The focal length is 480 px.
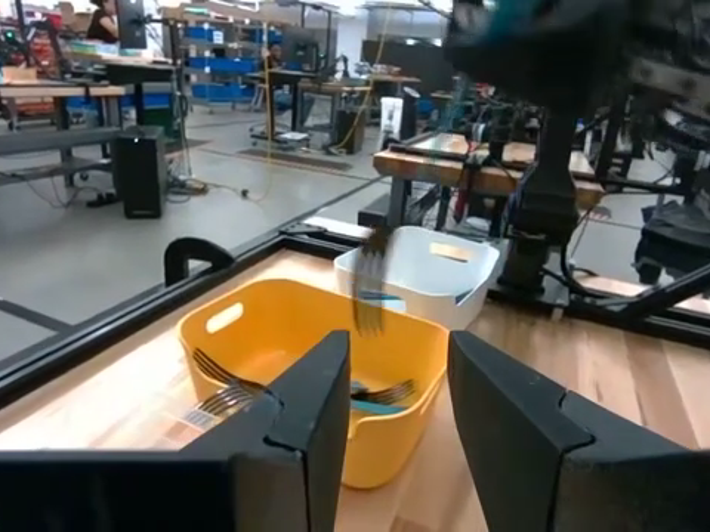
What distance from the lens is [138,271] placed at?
262.0 centimetres

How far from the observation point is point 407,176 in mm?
1752

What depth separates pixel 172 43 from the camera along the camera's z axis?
452.6cm

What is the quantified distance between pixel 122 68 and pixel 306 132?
217.9 centimetres

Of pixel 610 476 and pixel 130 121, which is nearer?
pixel 610 476

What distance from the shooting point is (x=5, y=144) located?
123.47 inches

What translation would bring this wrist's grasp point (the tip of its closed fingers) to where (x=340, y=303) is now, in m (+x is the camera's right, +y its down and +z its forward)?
(-0.025, 0.015, 0.339)

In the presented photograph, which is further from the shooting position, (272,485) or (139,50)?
(139,50)

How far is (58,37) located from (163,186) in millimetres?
1387

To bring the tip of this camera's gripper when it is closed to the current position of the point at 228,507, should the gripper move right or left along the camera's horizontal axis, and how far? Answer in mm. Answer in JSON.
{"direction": "left", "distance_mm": 21}

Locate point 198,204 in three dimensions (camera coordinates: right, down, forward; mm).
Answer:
(-1226, -483, 3783)

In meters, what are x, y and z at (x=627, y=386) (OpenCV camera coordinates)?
(0.285, 0.126, 0.492)

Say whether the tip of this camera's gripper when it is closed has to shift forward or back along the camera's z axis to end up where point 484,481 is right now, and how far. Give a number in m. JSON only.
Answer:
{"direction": "back", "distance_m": 0.025}

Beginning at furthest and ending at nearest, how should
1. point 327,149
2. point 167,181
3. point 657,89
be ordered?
point 327,149
point 167,181
point 657,89

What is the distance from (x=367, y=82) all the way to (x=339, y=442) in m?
5.40

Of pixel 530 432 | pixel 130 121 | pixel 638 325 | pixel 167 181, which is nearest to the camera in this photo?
pixel 530 432

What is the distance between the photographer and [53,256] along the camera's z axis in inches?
106.58

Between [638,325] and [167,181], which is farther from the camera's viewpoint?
[167,181]

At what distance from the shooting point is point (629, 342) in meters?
0.58

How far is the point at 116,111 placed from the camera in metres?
3.80

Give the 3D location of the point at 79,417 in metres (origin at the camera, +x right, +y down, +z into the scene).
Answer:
(-0.222, 0.122, 0.385)

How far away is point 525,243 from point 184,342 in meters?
0.46

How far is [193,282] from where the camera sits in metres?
0.59

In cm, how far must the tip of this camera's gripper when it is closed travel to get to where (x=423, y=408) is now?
24.5

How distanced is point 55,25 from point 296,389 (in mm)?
4474

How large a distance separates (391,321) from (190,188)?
391.5 centimetres

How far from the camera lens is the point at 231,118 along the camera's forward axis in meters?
5.65
